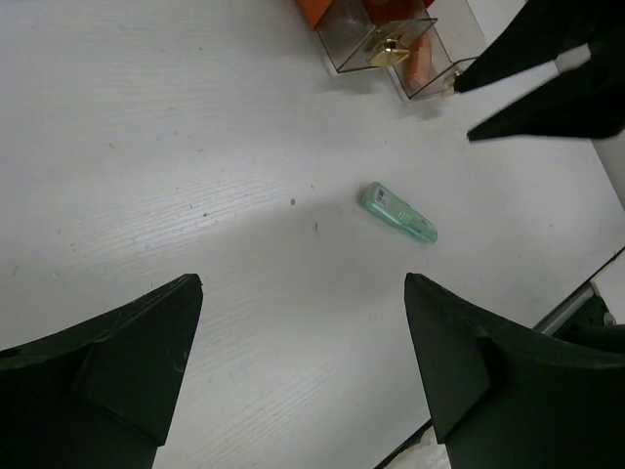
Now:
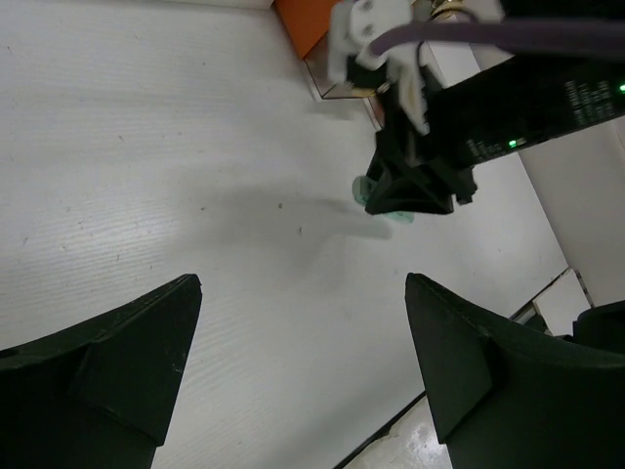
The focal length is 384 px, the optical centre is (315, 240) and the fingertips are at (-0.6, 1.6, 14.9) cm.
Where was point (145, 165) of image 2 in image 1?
[140, 173]
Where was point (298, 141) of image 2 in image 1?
[311, 125]
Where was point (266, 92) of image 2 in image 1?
[272, 73]
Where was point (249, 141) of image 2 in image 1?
[255, 132]
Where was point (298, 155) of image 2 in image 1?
[312, 143]
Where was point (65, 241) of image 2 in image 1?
[58, 267]
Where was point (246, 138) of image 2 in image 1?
[251, 129]
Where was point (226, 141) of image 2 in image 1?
[228, 135]
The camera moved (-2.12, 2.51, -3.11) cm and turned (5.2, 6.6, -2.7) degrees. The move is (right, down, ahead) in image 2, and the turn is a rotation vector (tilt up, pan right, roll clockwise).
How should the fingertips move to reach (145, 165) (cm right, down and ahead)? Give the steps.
In image 1: (140, 173)
Lens distortion: small
Corrected for the turn = (140, 173) rotated by (-5.2, -6.6, 2.7) degrees = (89, 196)
Shift in x = 89 - 145 = -56 px
Pixels from centre = 89 - 315 = -226 px
Depth = (focal length * move right - pixels from centre * move ahead) / shift = (384 * (-2.12) - (-226) * (-3.11)) / (-56) = (-814.08 - 702.86) / (-56) = -1516.94 / (-56) = 27.1 cm
Right of the camera = (x - centre x) * depth / focal length = (145 - 315) * 27.1 / 384 = -12.0 cm
Down from the camera = (y - centre y) * depth / focal length = (165 - 240) * 27.1 / 384 = -5.3 cm
From the fingertips = (right, down, depth) - fingertips = (-12.0, -5.3, 27.1) - (-0.6, 1.6, 14.9) = (-11.4, -6.9, 12.2) cm
Between the fingers? no
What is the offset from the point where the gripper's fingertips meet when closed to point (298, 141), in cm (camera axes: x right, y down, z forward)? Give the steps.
In image 1: (311, 125)
Lens distortion: small
Corrected for the turn = (311, 125) rotated by (-5.2, -6.6, 2.7) degrees = (272, 160)
Shift in x = 272 - 298 = -26 px
Pixels from centre = 272 - 315 = -43 px
Depth = (focal length * move right - pixels from centre * move ahead) / shift = (384 * (-2.12) - (-43) * (-3.11)) / (-26) = (-814.08 - 133.73) / (-26) = -947.81 / (-26) = 36.5 cm
Right of the camera = (x - centre x) * depth / focal length = (298 - 315) * 36.5 / 384 = -1.6 cm
Down from the camera = (y - centre y) * depth / focal length = (141 - 240) * 36.5 / 384 = -9.4 cm
From the fingertips = (right, down, depth) - fingertips = (-1.6, -9.4, 36.5) - (-0.6, 1.6, 14.9) = (-1.0, -11.0, 21.6) cm
Between the fingers? no
